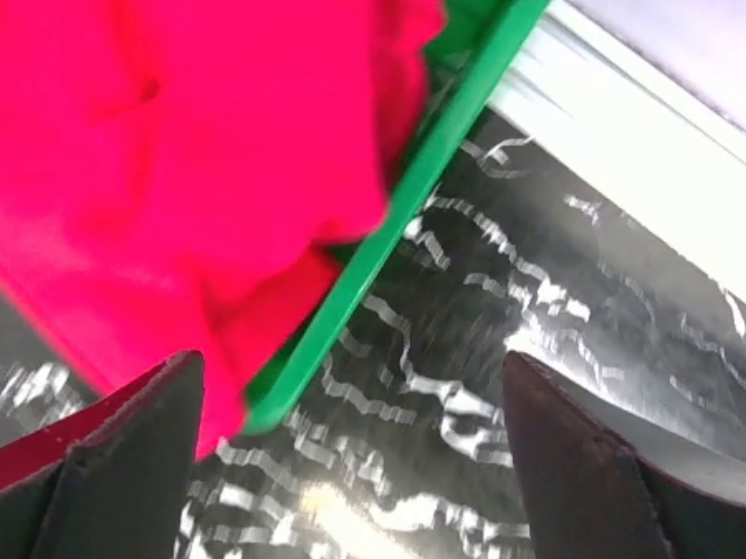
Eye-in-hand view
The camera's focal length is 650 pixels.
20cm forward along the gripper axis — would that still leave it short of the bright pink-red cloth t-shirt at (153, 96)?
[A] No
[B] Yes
A

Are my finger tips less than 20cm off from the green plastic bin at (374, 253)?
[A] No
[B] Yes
B

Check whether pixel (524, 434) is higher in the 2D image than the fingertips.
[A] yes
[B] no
B

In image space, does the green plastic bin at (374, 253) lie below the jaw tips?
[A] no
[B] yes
A

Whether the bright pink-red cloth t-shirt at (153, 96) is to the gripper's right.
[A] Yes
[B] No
B

